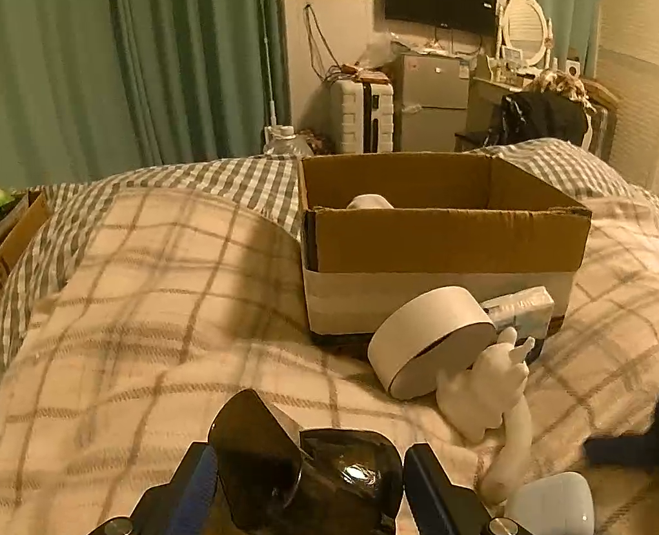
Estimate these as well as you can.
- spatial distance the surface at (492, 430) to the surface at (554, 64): 293.3 centimeters
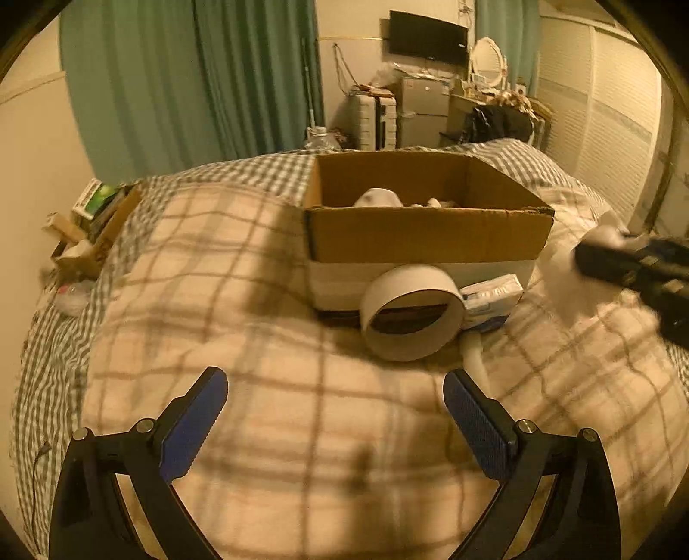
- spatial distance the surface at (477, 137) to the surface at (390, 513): 162.0 centimeters
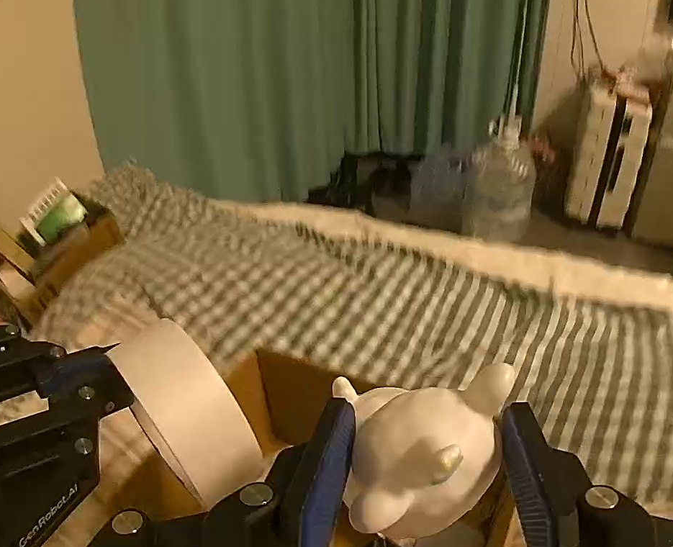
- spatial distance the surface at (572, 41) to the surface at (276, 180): 148.3 centimeters
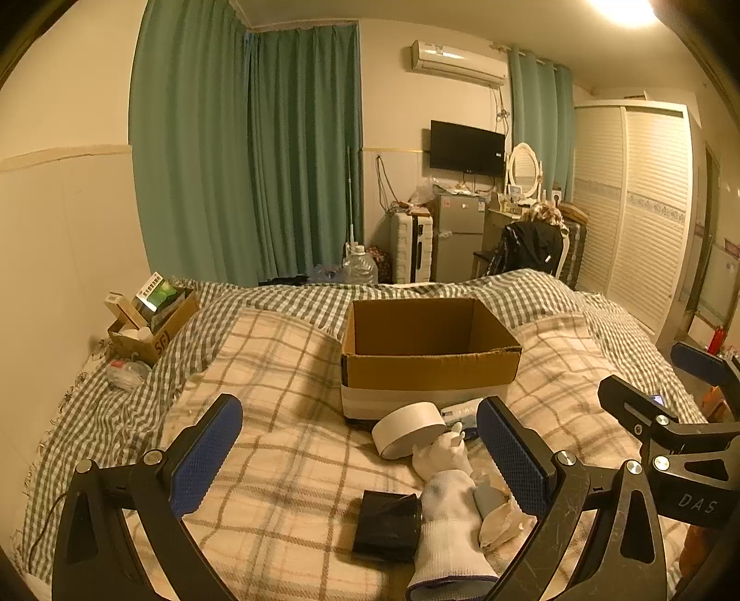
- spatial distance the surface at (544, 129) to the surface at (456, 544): 320.0 centimeters
